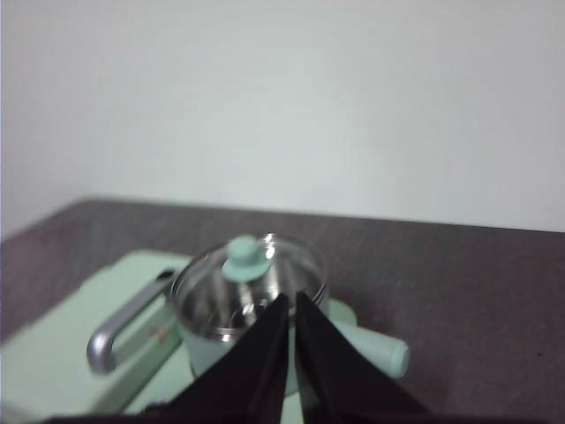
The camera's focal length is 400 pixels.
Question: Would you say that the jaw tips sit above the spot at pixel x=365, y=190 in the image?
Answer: no

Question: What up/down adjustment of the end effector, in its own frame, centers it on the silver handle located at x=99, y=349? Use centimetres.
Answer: 18.6 cm down

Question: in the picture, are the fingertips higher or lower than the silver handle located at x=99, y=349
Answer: higher

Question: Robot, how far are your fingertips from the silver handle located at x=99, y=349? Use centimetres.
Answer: 32.7 cm

